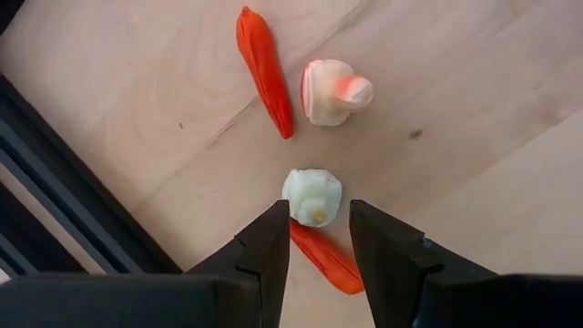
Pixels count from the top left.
Report the point-to-point distance between the pink-white mushroom seen at (x=332, y=91) and the red pepper seen at (x=264, y=70).
Answer: Best guess: 3.5 centimeters.
Camera-wise, the black frame rail seen at (x=55, y=200) or the pink-white mushroom seen at (x=332, y=91), which is closer?
Answer: The pink-white mushroom, it seems.
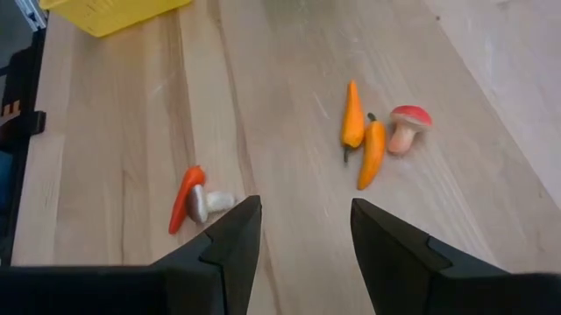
Report the point-to-point distance between the small mushroom seen at (x=191, y=203) and the spot at (x=443, y=171).
Answer: Best guess: 18.6 centimeters.
Camera-wise, the small mushroom seen at (x=191, y=203) or the spot at (x=134, y=100), which is closer?
Answer: The small mushroom seen at (x=191, y=203), it seems.
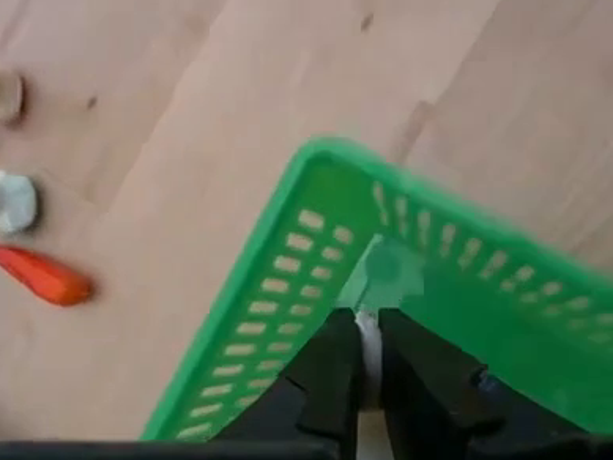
Report the point-to-point distance between the green basket seen at (x=278, y=301) and the spot at (x=98, y=16).
Answer: Best guess: 15.1 centimeters.
Camera-wise, the green basket seen at (x=278, y=301) or the spot at (x=364, y=363), which is closer?
Answer: The spot at (x=364, y=363), it seems.
